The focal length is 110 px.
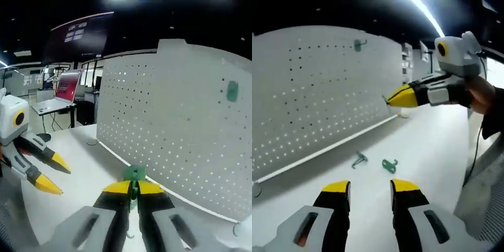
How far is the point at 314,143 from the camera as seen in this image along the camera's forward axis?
284mm

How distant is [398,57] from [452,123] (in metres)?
0.427

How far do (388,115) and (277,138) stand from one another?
44.6 centimetres

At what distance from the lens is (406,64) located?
3.516 meters

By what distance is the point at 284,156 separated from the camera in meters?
0.217

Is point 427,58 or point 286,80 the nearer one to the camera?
point 286,80

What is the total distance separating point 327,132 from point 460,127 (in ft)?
1.905

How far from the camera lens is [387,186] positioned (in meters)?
0.217

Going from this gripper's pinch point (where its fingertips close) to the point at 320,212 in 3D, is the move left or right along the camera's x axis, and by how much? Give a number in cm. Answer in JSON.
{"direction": "left", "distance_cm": 2.2}

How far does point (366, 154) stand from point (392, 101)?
0.621 ft

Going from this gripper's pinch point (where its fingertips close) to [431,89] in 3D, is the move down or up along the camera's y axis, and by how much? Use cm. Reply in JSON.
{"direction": "up", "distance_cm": 10.5}

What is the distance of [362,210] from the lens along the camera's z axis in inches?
6.40

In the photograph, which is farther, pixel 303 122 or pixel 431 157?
pixel 431 157

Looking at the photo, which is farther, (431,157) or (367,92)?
(367,92)

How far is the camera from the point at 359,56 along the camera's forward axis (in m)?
0.306

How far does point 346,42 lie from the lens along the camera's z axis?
253mm

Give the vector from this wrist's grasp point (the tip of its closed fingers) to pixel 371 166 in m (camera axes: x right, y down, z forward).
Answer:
(-0.003, 0.049, 0.149)

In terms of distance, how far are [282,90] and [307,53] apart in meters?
0.110

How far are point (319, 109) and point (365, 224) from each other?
0.948 ft

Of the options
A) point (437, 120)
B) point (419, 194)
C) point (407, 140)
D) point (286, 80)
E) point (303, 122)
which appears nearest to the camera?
point (419, 194)

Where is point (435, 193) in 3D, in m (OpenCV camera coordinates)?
(0.127, 0.144, 0.187)

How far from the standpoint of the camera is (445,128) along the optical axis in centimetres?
44.6

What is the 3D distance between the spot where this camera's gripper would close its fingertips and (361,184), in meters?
0.126

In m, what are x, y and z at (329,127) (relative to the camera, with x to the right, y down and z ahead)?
(-0.142, 0.005, 0.310)

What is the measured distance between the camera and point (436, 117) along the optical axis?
56.2 cm

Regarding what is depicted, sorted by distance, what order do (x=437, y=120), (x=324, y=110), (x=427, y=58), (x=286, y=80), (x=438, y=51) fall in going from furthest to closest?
(x=427, y=58)
(x=437, y=120)
(x=324, y=110)
(x=286, y=80)
(x=438, y=51)

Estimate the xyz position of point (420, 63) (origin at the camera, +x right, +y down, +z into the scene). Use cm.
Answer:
(176.2, -253.6, 379.7)
